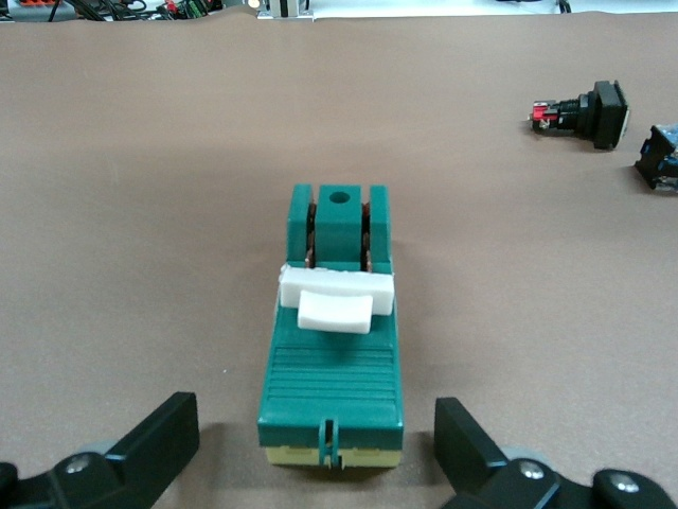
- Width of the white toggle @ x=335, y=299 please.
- 12 millimeters.
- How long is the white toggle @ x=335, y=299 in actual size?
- 23 millimeters.
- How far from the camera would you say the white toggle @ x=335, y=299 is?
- 134 millimeters.
